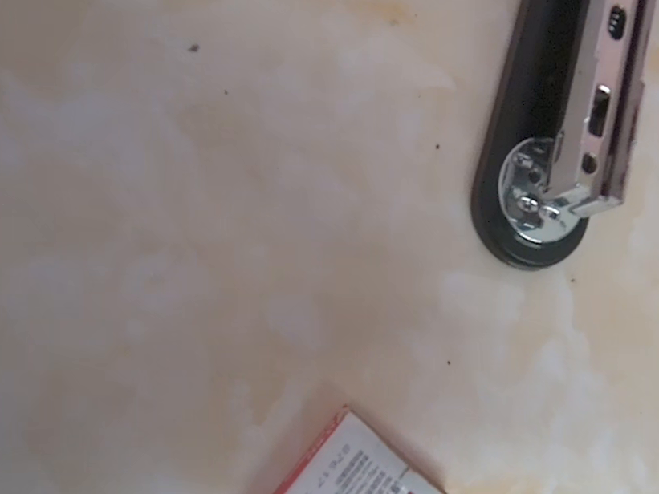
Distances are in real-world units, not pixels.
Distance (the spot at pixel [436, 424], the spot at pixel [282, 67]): 10.1 centimetres
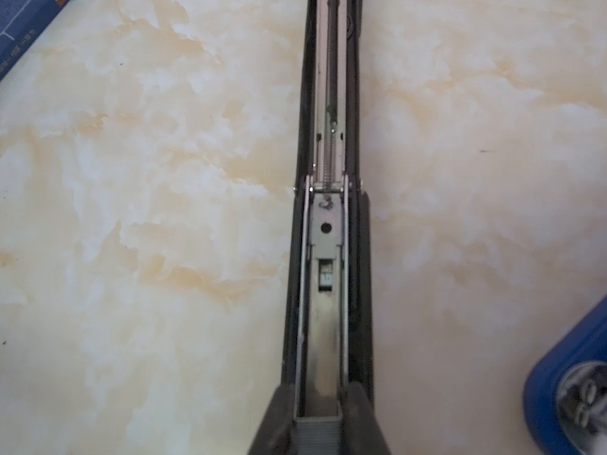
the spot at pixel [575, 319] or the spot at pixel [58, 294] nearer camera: The spot at pixel [575, 319]
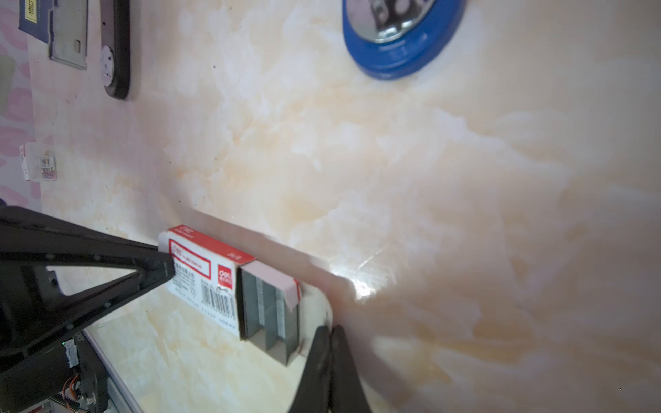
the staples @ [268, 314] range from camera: 10.1 centimetres
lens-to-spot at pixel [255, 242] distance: 12.1 centimetres
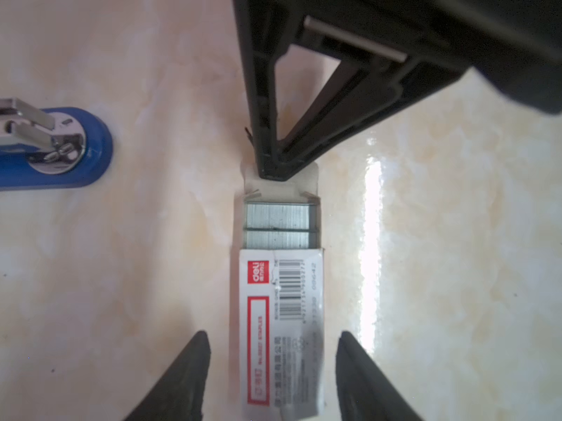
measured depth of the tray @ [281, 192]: 12.5 centimetres
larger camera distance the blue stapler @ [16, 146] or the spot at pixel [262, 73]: The blue stapler @ [16, 146]
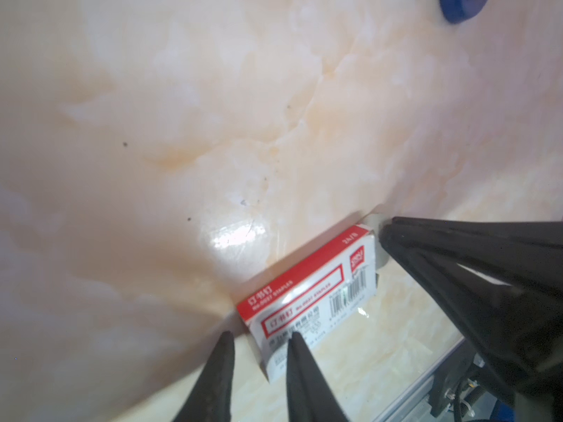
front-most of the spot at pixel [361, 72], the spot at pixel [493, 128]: The spot at pixel [361, 72]
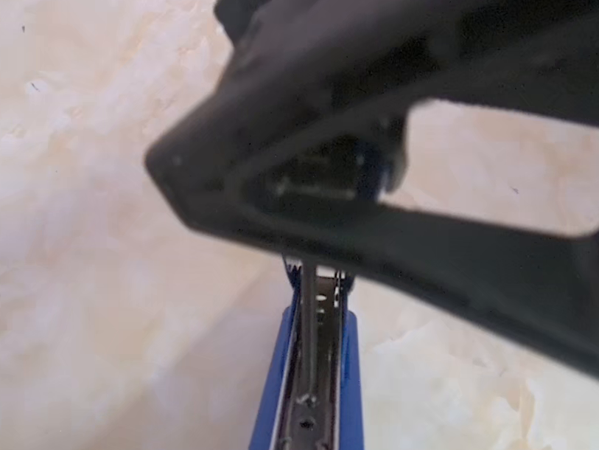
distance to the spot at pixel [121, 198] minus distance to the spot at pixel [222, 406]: 4.7 centimetres
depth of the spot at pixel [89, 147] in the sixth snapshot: 25.6 centimetres
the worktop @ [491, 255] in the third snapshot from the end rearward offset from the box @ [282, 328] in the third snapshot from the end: 2.1 centimetres
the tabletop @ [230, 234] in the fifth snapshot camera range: 8.5 centimetres
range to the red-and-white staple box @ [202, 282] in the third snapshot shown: 12.2 centimetres
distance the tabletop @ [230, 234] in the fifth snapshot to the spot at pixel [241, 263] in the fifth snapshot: 1.3 centimetres
